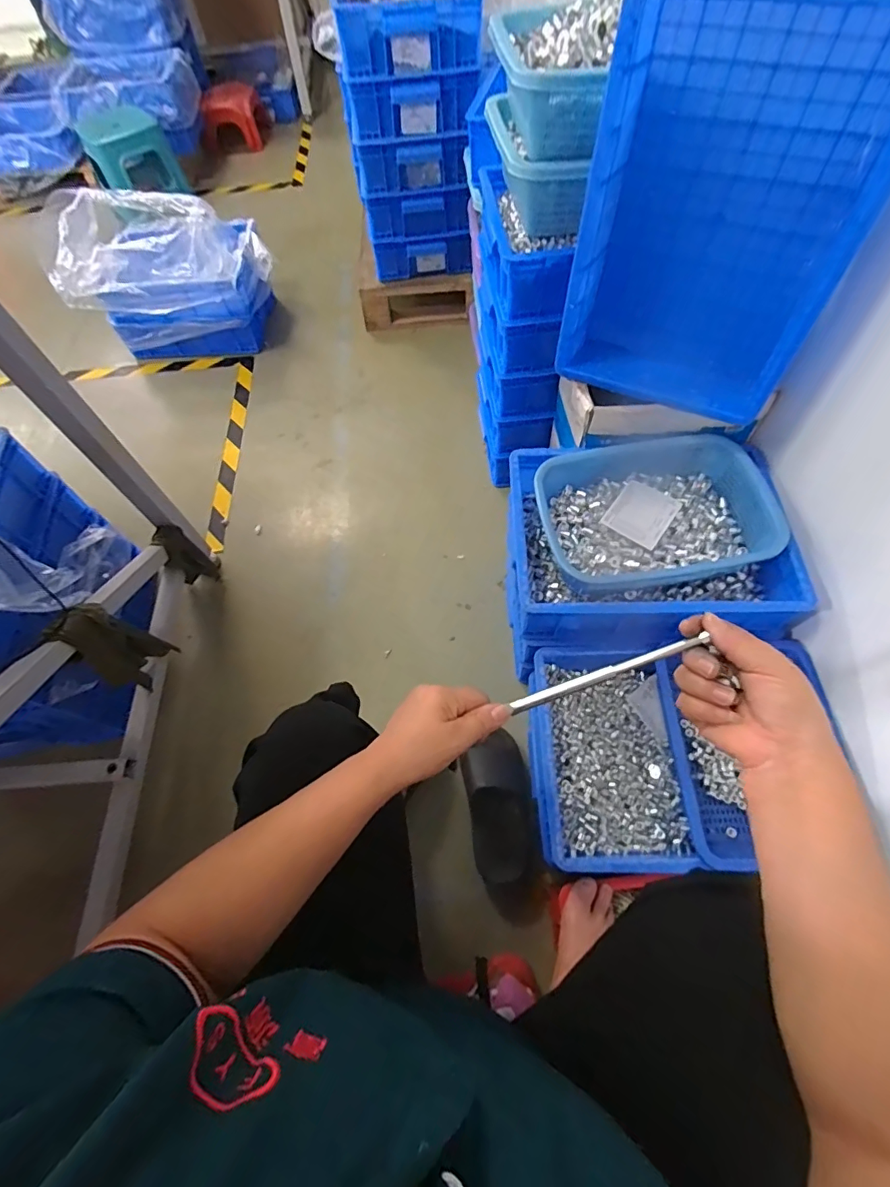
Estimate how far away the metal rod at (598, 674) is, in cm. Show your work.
Edges: (509, 709), (710, 637)
Physical size ≈ 17.9 cm
Apparent size = √((710 - 509)² + (709 - 637)²) = 214 px
Focal length ≈ 490 px
Depth = focal length · physical size / apparent size = 490 · 17.9 / 214 = 41.0 cm
